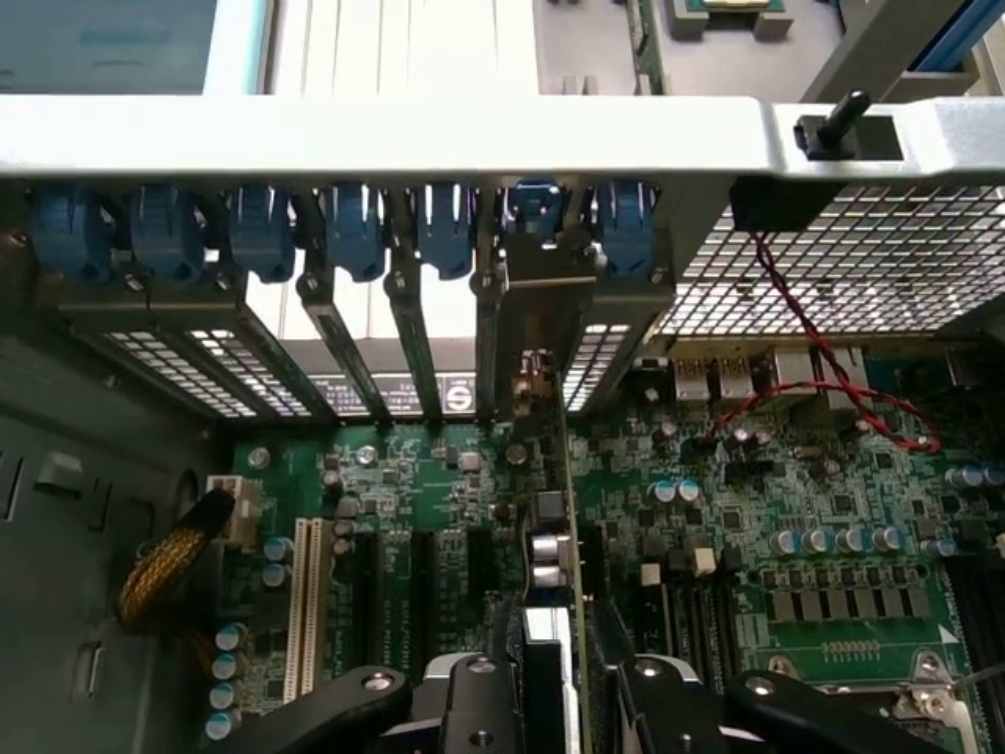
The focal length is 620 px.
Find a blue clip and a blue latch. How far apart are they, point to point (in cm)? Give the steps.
Blue clip: at (263, 247), depth ≈ 13.3 cm
Blue latch: at (354, 239), depth ≈ 13.3 cm
Gap in the image plane ≈ 2.0 cm
Depth gap = 13.3 − 13.3 = 0.0 cm
Straight-line distance = √(gap in the image plane² + depth gap²) = √(2.0² + 0.0²) = 2.0 cm
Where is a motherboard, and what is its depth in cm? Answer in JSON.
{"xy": [787, 545], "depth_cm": 22.9}
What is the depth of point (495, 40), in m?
0.331
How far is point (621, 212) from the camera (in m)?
0.135
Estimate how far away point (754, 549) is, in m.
0.236
